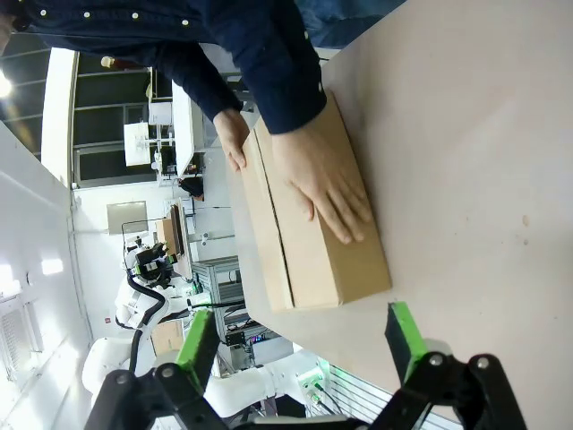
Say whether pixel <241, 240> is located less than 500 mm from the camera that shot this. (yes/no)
no
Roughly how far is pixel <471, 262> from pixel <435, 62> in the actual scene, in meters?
approximately 0.250 m
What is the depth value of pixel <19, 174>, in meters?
approximately 2.632 m
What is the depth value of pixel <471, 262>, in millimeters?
approximately 342 mm
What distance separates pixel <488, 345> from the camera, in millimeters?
approximately 321 mm
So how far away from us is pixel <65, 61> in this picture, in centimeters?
approximately 433.6 cm
